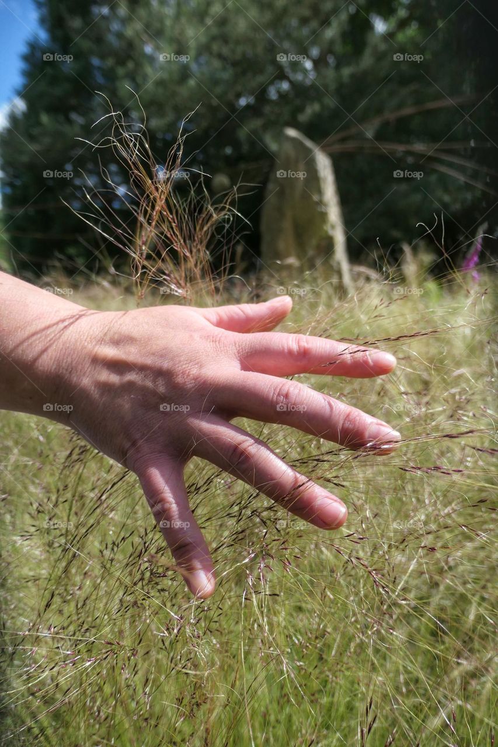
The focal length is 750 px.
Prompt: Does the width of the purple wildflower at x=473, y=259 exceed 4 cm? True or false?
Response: true

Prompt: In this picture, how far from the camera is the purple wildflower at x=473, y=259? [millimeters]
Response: 3306 mm

